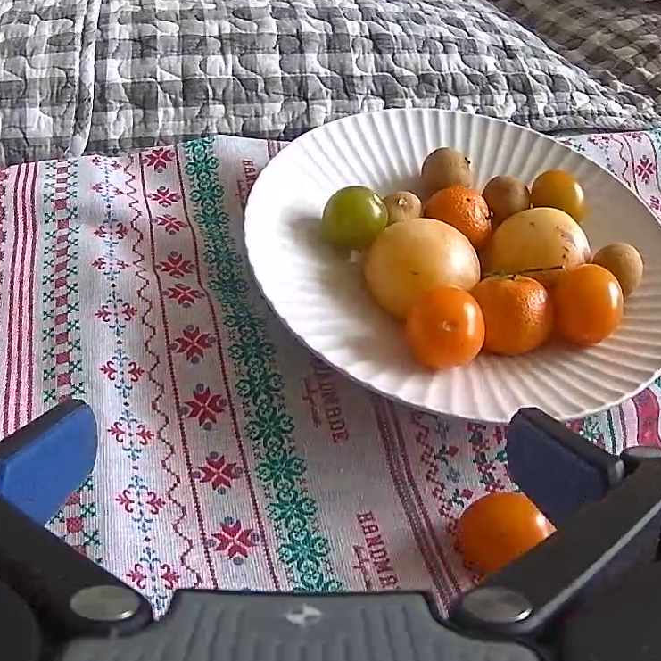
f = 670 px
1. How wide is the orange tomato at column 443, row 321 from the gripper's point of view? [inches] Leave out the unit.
1.2
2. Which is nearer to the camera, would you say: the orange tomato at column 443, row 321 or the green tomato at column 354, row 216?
orange tomato
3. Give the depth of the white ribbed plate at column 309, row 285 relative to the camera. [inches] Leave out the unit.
11.1
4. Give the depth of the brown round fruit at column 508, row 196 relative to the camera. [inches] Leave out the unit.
12.6
